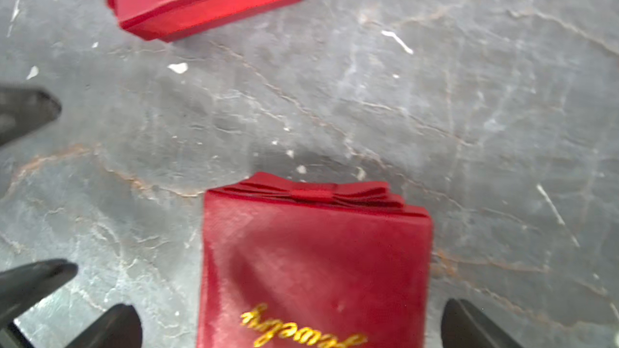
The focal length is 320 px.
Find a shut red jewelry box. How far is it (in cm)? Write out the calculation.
Pixel: (313, 297)
Edge pixels: (200, 296), (424, 311)
Apparent span = sqrt((424 - 200)^2 + (311 - 296)^2) = 225 px
True span ≈ 8.0 cm
Distance = focal length * true span / apparent span = 320 * 8.0 / 225 = 11.4 cm
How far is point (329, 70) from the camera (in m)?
0.154
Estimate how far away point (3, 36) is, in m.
0.230
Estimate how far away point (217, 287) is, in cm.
12.3
